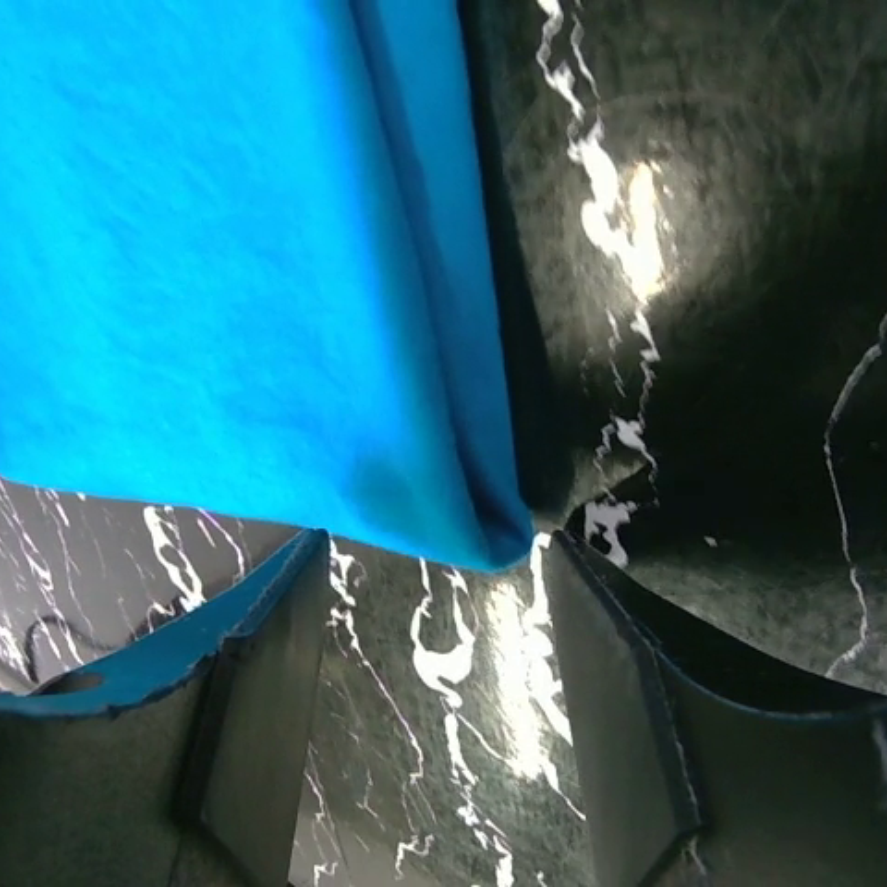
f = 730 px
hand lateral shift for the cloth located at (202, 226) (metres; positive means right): -0.049
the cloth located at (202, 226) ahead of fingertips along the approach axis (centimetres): 5.2
